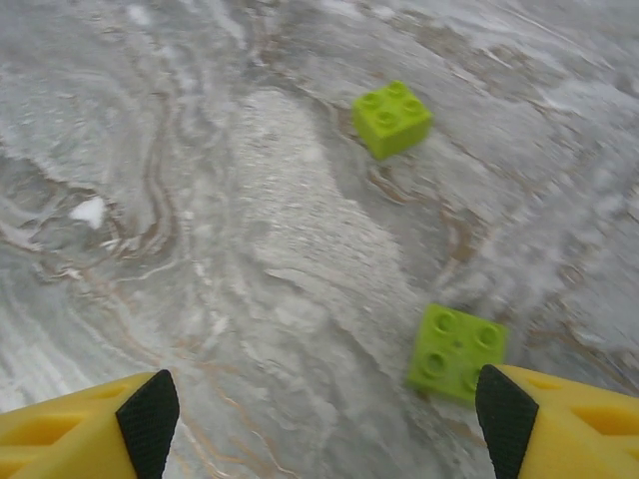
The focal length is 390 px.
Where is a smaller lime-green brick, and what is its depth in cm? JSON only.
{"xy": [455, 343], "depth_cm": 14.7}
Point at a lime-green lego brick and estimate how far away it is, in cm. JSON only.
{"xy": [391, 120], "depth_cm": 19.9}
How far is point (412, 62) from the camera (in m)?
0.250
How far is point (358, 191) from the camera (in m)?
0.207
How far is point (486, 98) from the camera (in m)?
0.231
